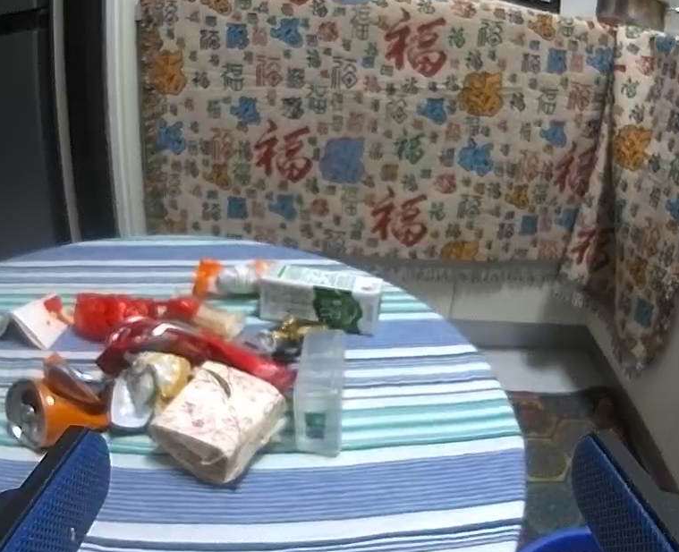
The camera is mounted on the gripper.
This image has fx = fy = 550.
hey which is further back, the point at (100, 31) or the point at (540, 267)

The point at (540, 267) is deeper.

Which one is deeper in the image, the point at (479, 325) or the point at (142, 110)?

The point at (479, 325), I'd say.

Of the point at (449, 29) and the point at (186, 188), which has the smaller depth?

The point at (449, 29) is nearer the lens.

